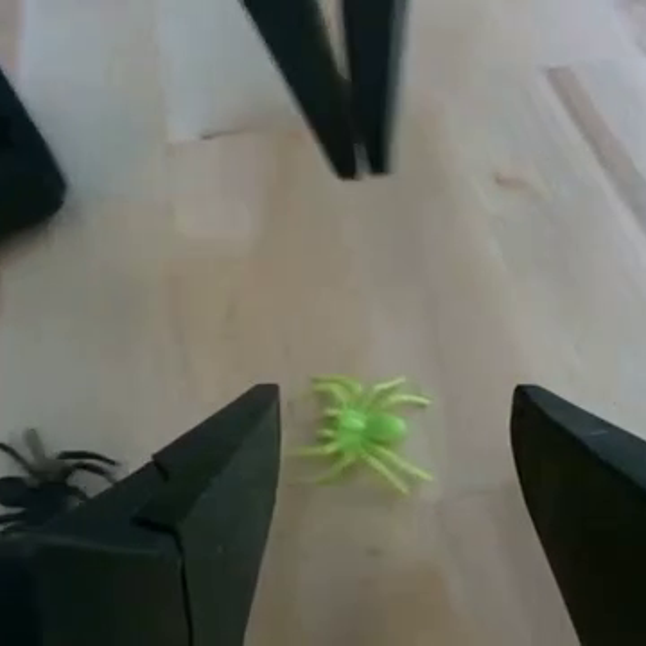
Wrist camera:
Input: If a laser dot intended for the black spider at pixel (38, 494) fell on the green spider at pixel (365, 431), would the dot be off to the right or left of where it should be? Return JSON.
Output: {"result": "right"}
Input: If the black spider at pixel (38, 494) were nudged slightly to the right from the camera's view, would the black spider at pixel (38, 494) and the green spider at pixel (365, 431) end up further apart or closer together? Return JSON.
Output: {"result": "closer together"}
